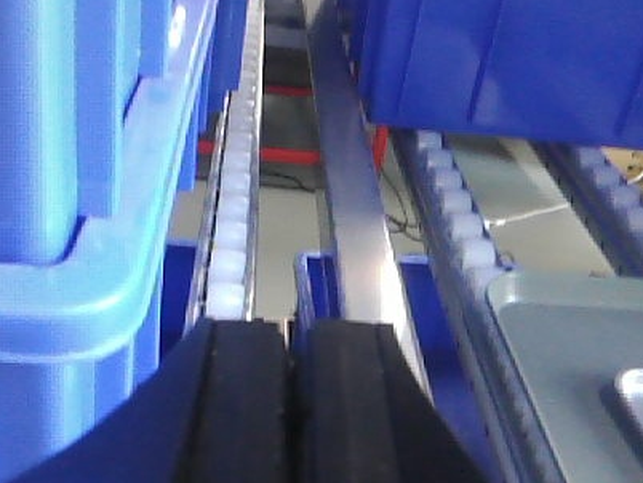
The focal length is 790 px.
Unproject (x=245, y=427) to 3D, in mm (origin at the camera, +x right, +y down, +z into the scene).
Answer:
(-9, 21, 91)

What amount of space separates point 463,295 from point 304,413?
1.452ft

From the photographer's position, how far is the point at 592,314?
1.600ft

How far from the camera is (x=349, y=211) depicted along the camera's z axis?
1.892 ft

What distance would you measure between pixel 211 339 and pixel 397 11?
0.577 meters

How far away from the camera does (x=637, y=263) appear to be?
637 mm

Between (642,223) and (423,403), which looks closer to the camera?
(423,403)

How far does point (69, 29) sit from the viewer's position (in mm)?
207

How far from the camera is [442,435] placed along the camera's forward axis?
3.55 inches

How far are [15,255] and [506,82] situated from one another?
0.563m

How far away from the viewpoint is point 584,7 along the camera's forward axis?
0.644 metres

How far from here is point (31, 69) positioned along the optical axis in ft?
0.593

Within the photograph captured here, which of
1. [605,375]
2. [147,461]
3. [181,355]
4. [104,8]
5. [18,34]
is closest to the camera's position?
[147,461]

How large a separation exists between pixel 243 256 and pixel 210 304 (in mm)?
58

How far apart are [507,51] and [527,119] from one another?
2.92 inches

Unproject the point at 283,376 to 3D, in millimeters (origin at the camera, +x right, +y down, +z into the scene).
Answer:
(-5, 17, 103)

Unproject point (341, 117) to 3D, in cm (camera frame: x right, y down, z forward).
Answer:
(1.8, -11.5, 72.5)

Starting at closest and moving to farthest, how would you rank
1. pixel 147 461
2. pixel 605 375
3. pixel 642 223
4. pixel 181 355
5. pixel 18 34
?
pixel 147 461
pixel 181 355
pixel 18 34
pixel 605 375
pixel 642 223

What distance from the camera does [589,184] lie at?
2.349ft

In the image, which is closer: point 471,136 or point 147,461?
point 147,461

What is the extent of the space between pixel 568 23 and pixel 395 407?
2.034 feet

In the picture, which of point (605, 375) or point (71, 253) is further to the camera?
point (605, 375)

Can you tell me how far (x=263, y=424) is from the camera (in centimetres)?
9.2
